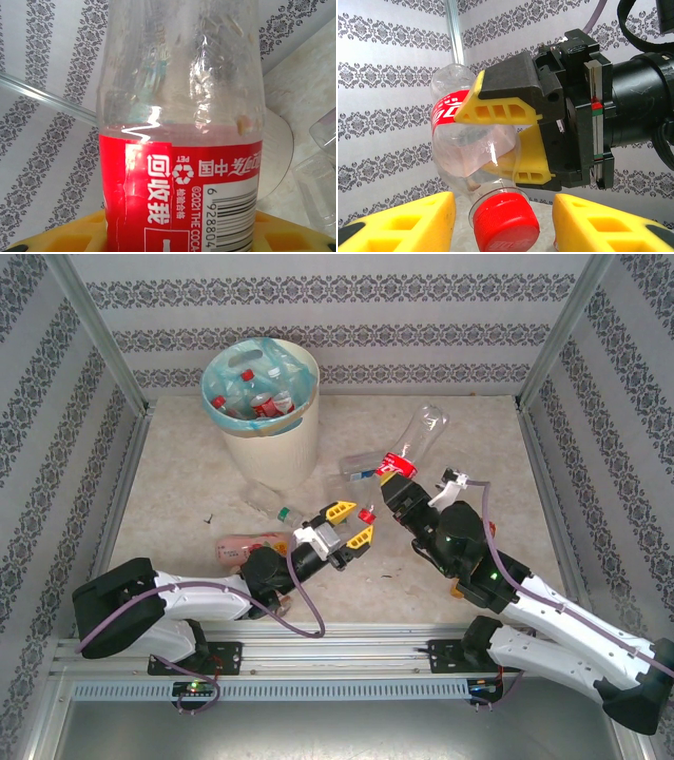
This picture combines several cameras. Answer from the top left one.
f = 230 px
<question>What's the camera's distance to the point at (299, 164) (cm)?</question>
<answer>The range from the camera to the point at (299, 164) is 41.8 cm.</answer>
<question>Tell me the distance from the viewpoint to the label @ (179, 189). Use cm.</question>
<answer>In camera coordinates, the label @ (179, 189) has a depth of 5.5 cm.</answer>
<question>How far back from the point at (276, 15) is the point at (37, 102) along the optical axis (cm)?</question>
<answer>The distance from the camera to the point at (37, 102) exceeds that to the point at (276, 15) by 32.1 cm.</answer>
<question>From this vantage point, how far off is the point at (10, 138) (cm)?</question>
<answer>Measured from the camera, the point at (10, 138) is 74.7 cm away.</answer>
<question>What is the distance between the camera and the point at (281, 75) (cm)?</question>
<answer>Looking through the camera, the point at (281, 75) is about 57.5 cm away.</answer>
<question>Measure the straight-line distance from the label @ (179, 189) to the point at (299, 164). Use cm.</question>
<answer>The label @ (179, 189) and the point at (299, 164) sit about 44.0 cm from each other.</answer>
